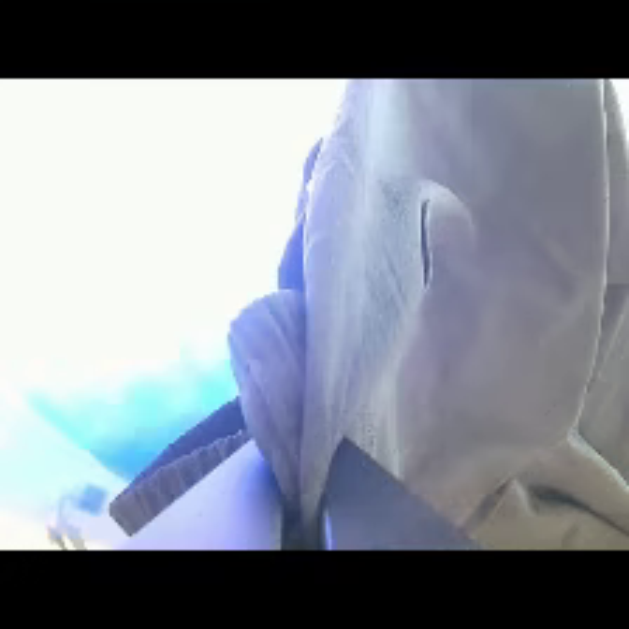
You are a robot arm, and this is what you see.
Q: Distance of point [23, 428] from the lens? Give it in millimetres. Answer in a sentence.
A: Point [23, 428] sits 274 mm from the camera.
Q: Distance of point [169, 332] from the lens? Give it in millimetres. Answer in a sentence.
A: Point [169, 332] sits 299 mm from the camera.
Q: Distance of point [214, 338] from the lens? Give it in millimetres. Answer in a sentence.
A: Point [214, 338] sits 311 mm from the camera.
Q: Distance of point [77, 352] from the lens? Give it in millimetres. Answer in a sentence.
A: Point [77, 352] sits 279 mm from the camera.
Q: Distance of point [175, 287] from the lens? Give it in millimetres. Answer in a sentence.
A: Point [175, 287] sits 297 mm from the camera.
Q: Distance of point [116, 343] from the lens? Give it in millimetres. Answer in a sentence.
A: Point [116, 343] sits 288 mm from the camera.
